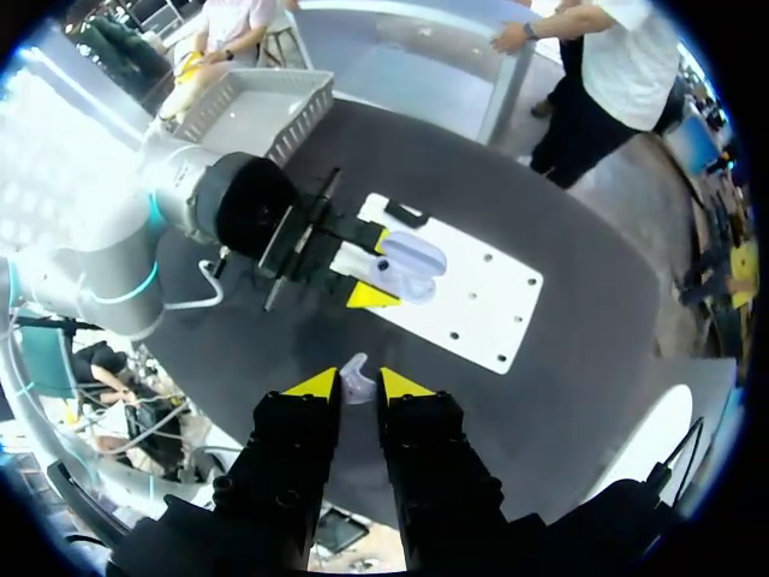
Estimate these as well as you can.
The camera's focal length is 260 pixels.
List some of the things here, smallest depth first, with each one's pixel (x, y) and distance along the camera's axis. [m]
1. white perforated plate: [481, 311]; 0.325 m
2. gray plastic basket: [267, 113]; 0.437 m

